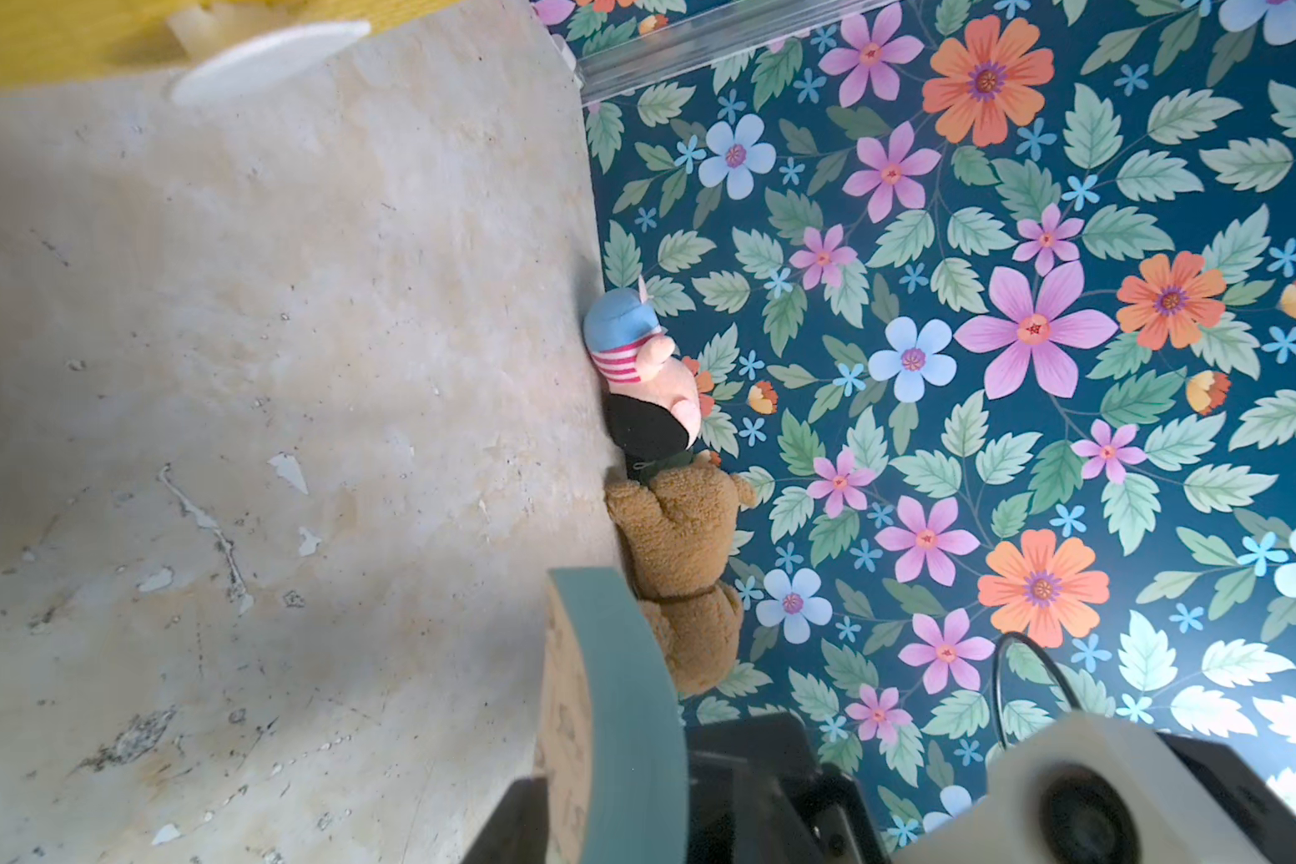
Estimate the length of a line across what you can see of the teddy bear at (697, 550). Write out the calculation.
Actual size ≈ 22.1 cm
Edge pixels: (671, 468), (734, 663)
Size in the image = √((734 − 671)² + (663 − 468)²) = 205 px
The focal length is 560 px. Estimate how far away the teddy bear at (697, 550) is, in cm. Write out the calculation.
Distance from the camera = focal length × actual size ÷ size in the image = 560 × 22.1 ÷ 205 = 60.4 cm
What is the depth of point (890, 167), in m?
0.617
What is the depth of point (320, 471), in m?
0.254
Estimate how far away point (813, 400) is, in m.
0.667
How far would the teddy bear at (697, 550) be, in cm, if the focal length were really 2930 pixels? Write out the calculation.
Distance from the camera = focal length × actual size ÷ size in the image = 2930 × 22.1 ÷ 205 = 315.9 cm
